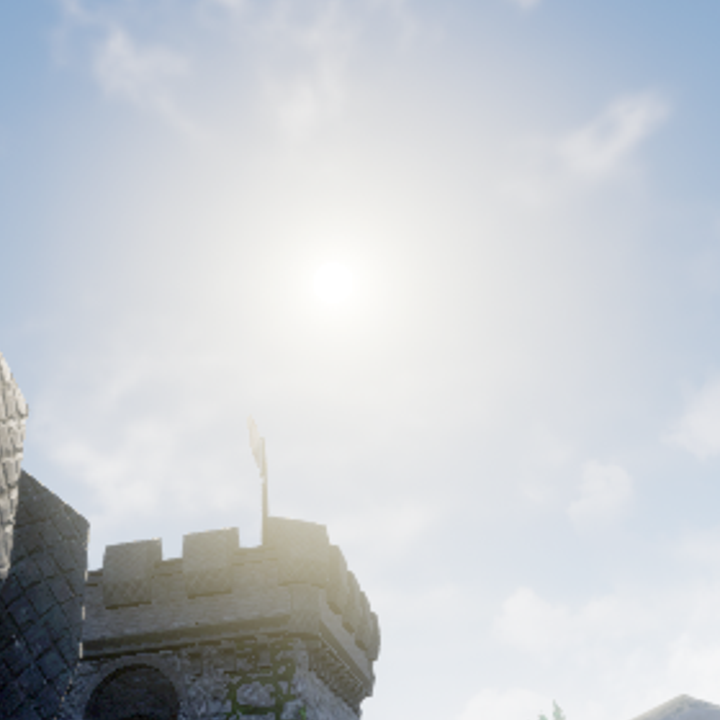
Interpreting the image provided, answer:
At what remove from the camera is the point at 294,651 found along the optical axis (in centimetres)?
2283

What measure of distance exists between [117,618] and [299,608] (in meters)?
5.52

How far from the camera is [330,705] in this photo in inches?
1001

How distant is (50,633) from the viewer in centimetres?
606

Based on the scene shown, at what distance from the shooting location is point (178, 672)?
22899 millimetres

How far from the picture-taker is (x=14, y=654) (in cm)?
578

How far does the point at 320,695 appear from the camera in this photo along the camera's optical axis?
951 inches

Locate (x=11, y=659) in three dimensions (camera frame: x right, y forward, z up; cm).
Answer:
(-253, 575, -218)

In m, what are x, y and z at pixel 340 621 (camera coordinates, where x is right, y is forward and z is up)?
(-0.73, 27.16, -8.79)

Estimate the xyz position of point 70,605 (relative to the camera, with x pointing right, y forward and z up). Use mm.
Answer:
(-2297, 6304, -1950)

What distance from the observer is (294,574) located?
75.9 feet

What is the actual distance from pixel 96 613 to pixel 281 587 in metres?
5.66

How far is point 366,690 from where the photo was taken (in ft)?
100

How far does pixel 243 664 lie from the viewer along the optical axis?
22770 mm

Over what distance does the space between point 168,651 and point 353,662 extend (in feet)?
24.5

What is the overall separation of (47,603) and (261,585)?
1790 centimetres
